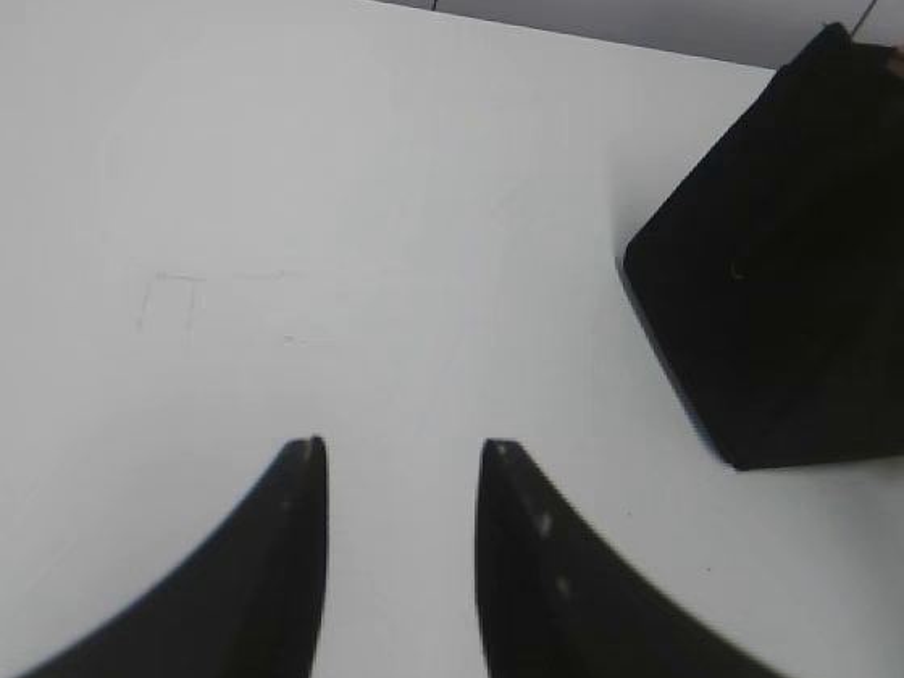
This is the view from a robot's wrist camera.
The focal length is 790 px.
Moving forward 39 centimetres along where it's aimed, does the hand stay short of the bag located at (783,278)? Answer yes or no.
no
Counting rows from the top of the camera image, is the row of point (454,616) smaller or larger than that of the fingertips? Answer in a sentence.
The row number is larger for point (454,616).
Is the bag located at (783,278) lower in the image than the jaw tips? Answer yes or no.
No.
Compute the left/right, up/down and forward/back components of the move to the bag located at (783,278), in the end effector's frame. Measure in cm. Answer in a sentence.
The fingertips will meet the bag located at (783,278) after a gripper-frame move of 16.7 centimetres right, 4.6 centimetres down and 22.7 centimetres forward.
